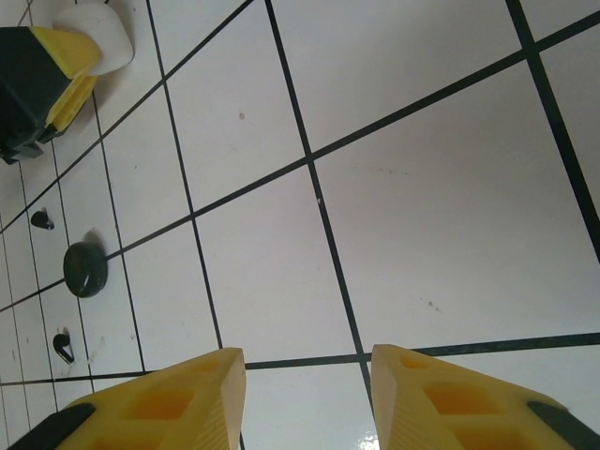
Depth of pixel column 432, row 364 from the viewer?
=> 0.077 m
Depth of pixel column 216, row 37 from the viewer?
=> 0.225 m
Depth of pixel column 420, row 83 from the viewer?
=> 0.152 m
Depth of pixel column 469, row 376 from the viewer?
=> 0.071 m
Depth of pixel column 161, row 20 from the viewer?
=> 0.257 m
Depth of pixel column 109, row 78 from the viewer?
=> 0.304 m
